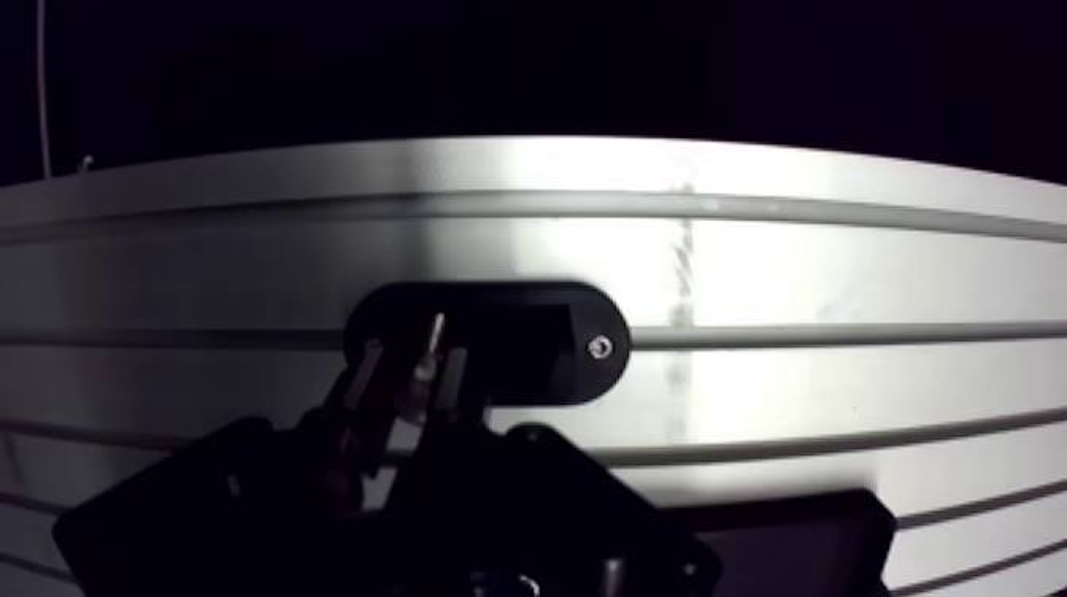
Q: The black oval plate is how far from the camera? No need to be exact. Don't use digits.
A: Twenty-one centimetres.
